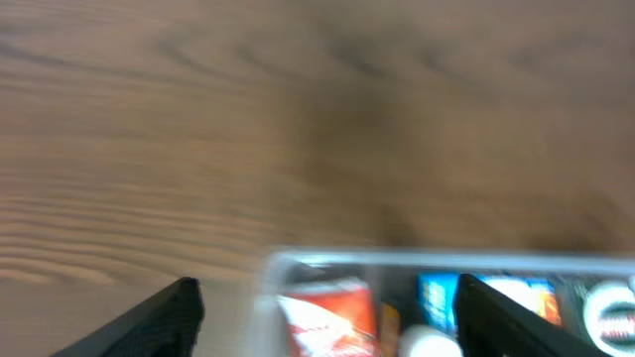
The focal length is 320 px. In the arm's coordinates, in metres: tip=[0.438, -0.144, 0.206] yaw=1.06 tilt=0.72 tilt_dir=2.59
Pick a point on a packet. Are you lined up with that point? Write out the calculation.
Packet: pixel (327, 306)
Where the gripper would land if it went straight down: (310, 273)
Error right in the picture: about 0.014 m
Error up in the picture: about -0.024 m
Picture right, in the arm's axes = (cos(yaw), sin(yaw)) = (cos(1.06), sin(1.06)) = (0.489, 0.872)
Picture up, in the arm's axes = (-sin(yaw), cos(yaw)) = (-0.872, 0.489)
Move = error right * picture right + error up * picture up = 0.014 * (0.489, 0.872) + (-0.024) * (-0.872, 0.489) = (0.028, 0.000) m
Target = tip + move = (0.438, -0.144) + (0.028, 0.000) = (0.466, -0.144) m
Distance to move = sqrt(0.028^2 + 0.000^2) = 0.028 m
Lined up (within 0.02 m)? 0.028 >= 0.02, so no
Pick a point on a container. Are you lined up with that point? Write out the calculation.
Container: pixel (389, 268)
Where the gripper would land if it went straight down: (310, 273)
Error right in the picture: about 0.074 m
Error up in the picture: about 0.006 m
Picture right, in the arm's axes = (cos(yaw), sin(yaw)) = (cos(1.06), sin(1.06)) = (0.489, 0.872)
Picture up, in the arm's axes = (-sin(yaw), cos(yaw)) = (-0.872, 0.489)
Move = error right * picture right + error up * picture up = 0.074 * (0.489, 0.872) + 0.006 * (-0.872, 0.489) = (0.031, 0.067) m
Target = tip + move = (0.438, -0.144) + (0.031, 0.067) = (0.469, -0.077) m
Distance to move = sqrt(0.031^2 + 0.067^2) = 0.074 m
Lined up (within 0.02 m)? 0.074 >= 0.02, so no
